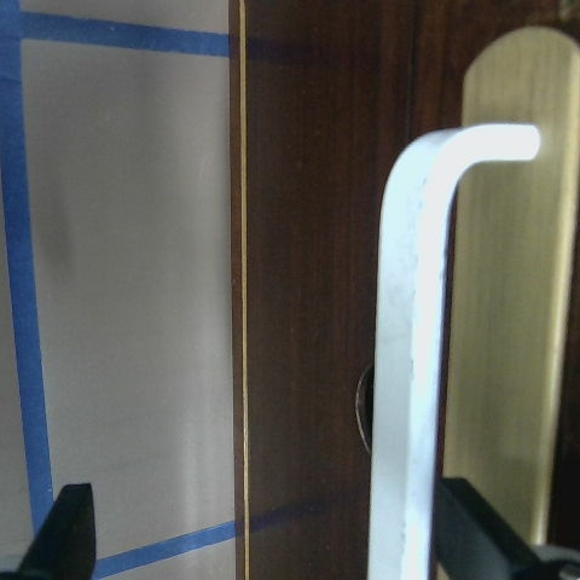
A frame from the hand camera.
In a left-right flipped copy of this picture, which side would the white handle seen at (427, 172) be on relative to the blue tape seen at (38, 470), right or left?
left
To centre the blue tape seen at (38, 470) in the next shot, should the wrist yaw right or left?
left
If the camera's view of one object were obstructed by the other after lining them up, which would be doing the obstructing, the blue tape seen at (38, 470) or the white handle seen at (427, 172)?
the white handle
Someone says the blue tape seen at (38, 470) is nearer to the camera than the white handle seen at (427, 172). Are they right?
no
